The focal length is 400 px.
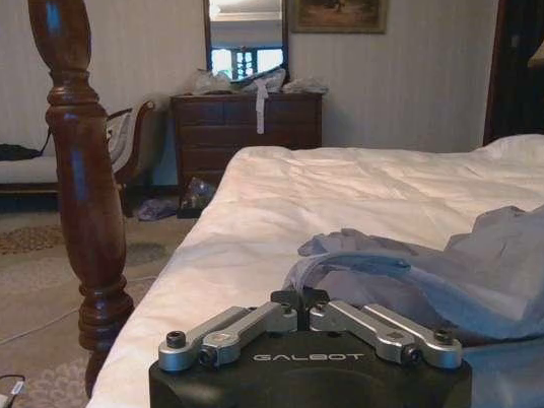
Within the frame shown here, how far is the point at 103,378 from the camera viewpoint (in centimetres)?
32.8

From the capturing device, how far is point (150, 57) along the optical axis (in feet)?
11.27

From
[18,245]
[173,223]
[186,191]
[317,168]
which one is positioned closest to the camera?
[317,168]

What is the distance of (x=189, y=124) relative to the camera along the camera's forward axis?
311.3cm

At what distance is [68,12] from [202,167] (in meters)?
2.64

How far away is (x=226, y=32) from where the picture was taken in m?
3.37

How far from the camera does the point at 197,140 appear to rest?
124.04 inches

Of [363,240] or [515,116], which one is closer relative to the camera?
[363,240]

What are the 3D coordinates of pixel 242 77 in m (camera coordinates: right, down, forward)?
(-0.258, -1.091, 3.461)

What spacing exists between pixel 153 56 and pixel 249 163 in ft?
8.22

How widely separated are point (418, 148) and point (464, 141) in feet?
1.42

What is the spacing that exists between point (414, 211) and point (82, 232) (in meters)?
0.58

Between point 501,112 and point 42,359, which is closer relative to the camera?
point 42,359

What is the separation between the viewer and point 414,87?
355.1cm

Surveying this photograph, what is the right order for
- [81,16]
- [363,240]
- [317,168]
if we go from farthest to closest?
1. [317,168]
2. [81,16]
3. [363,240]

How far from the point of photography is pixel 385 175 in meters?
1.17

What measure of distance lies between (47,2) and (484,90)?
12.539 feet

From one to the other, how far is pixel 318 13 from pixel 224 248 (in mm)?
3289

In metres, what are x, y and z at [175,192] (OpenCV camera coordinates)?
(-0.882, -0.106, 3.661)

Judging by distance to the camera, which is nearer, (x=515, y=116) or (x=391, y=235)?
(x=391, y=235)

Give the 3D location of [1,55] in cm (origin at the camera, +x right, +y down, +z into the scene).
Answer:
(-231.2, -127.1, 341.5)

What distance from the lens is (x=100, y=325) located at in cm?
68.6

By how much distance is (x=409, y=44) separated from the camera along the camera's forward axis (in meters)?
3.46
